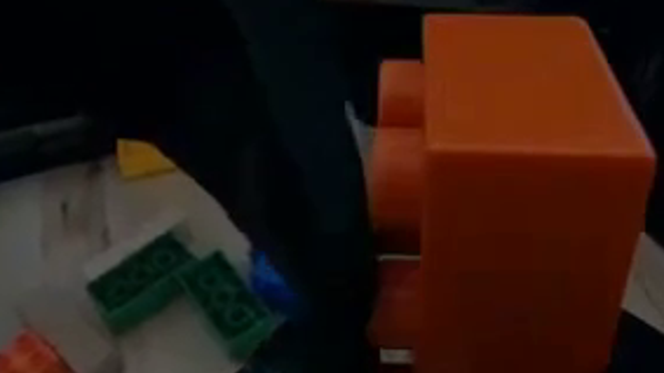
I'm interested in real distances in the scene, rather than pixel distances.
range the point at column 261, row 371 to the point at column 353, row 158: 25 millimetres
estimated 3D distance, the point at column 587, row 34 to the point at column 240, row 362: 411 millimetres
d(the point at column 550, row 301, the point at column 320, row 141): 31 millimetres
